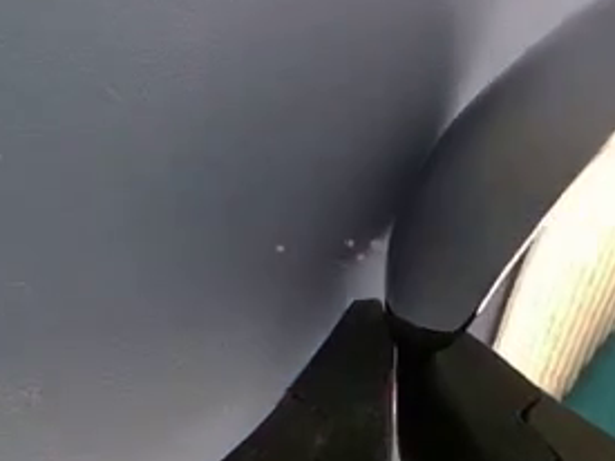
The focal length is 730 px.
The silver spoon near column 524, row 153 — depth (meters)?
About 0.09m.
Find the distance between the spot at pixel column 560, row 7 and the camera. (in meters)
The depth is 0.11m.
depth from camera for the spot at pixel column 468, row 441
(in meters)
About 0.07m.
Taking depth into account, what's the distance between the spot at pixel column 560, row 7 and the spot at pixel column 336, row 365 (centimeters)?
About 7cm apart.
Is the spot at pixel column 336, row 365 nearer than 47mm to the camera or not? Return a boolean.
False
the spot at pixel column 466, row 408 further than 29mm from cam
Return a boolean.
True
